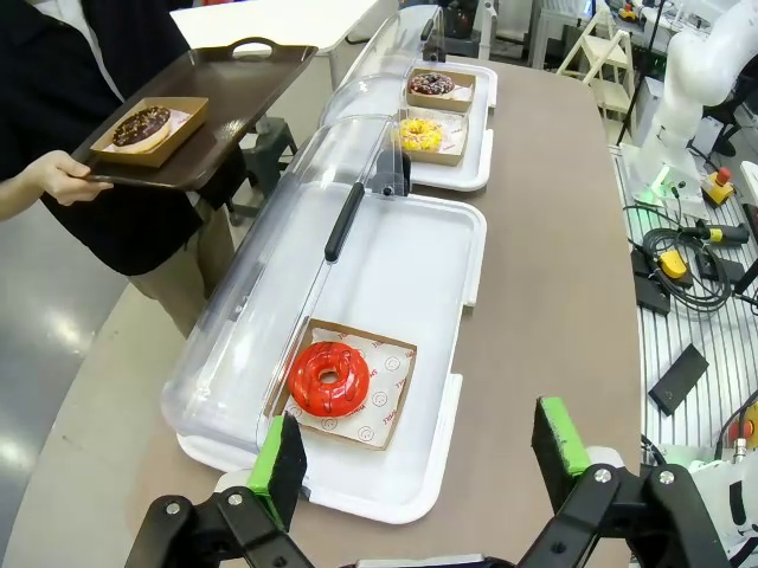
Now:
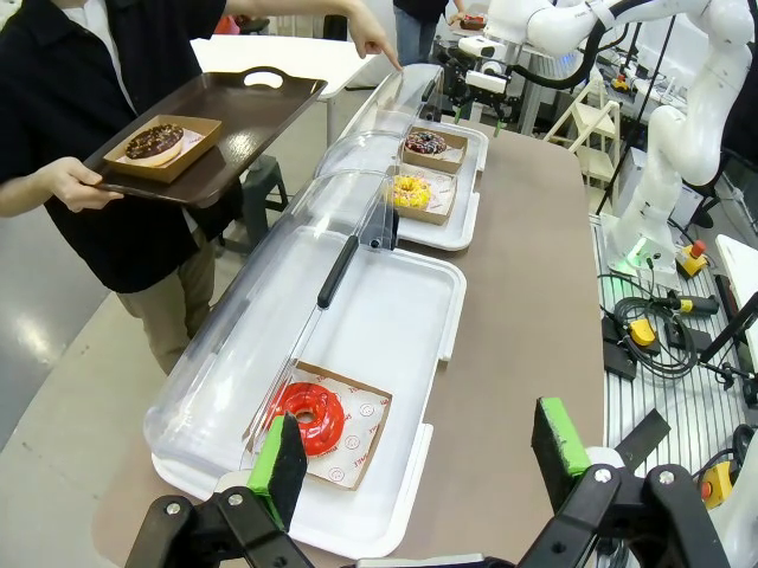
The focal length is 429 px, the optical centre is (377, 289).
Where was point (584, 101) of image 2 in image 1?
[592, 33]
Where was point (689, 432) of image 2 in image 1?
[728, 367]
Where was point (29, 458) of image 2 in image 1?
[69, 450]
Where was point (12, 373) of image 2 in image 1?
[45, 368]
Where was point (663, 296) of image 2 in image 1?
[692, 226]
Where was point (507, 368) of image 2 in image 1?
[536, 309]
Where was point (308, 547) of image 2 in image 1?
[338, 513]
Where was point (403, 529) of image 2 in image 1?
[436, 490]
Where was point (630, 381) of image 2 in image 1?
[664, 316]
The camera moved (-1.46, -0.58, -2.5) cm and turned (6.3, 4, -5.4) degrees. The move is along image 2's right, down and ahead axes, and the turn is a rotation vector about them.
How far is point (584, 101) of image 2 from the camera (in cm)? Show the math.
Match in image 1: (592, 33)
Lens distortion: too large to triangulate
Depth by eye: about 195.9 cm
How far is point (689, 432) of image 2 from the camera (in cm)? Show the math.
Match in image 1: (728, 367)
Lens distortion: too large to triangulate
Depth by eye: about 67.5 cm
